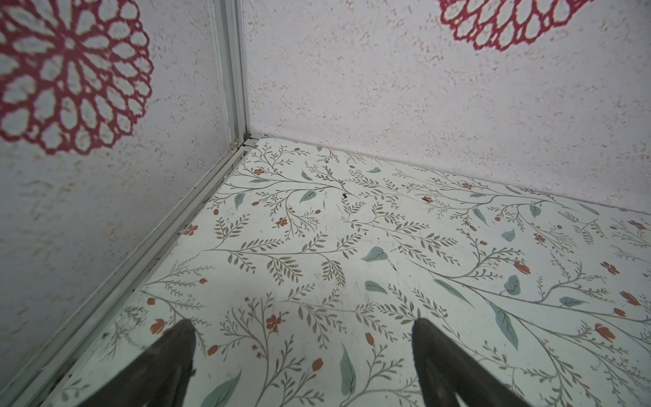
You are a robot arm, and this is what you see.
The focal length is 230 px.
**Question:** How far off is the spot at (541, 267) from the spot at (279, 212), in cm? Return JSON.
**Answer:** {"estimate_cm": 32.3}

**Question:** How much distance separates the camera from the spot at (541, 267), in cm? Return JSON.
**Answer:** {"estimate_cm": 27.0}

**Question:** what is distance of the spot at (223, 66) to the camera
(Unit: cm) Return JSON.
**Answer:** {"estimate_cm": 39.8}

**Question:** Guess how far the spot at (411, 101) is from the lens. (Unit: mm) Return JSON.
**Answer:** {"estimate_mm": 387}

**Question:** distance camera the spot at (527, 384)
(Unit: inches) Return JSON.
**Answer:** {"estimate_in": 7.3}

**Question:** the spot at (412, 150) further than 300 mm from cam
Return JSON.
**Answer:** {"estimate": true}

